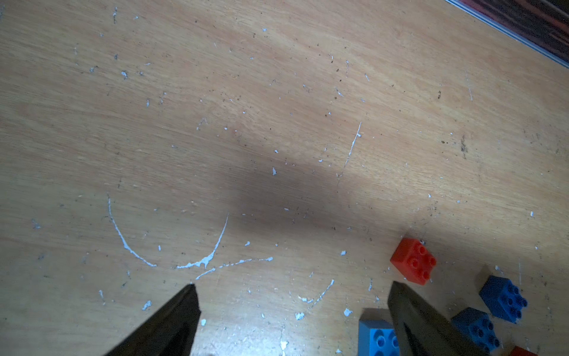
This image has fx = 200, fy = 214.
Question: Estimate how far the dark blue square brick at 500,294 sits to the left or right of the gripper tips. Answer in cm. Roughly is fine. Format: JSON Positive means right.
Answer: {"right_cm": 24}

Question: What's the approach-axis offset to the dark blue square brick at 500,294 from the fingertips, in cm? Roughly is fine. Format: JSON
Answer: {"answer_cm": 8}

